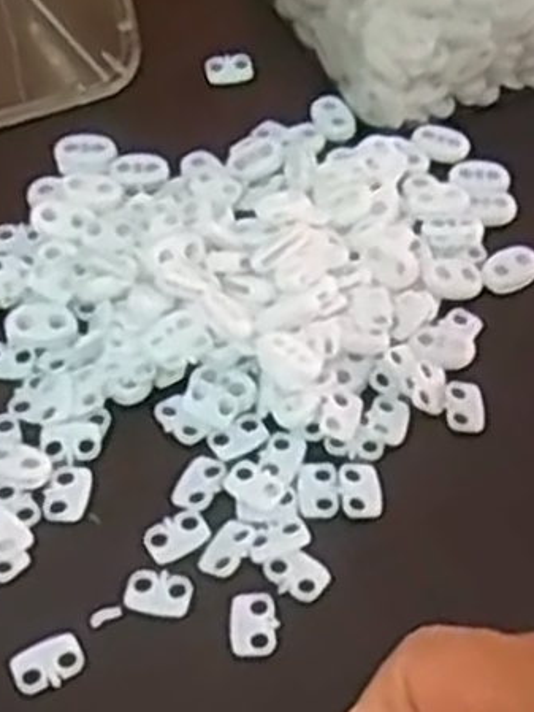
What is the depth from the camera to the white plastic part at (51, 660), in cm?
32.5
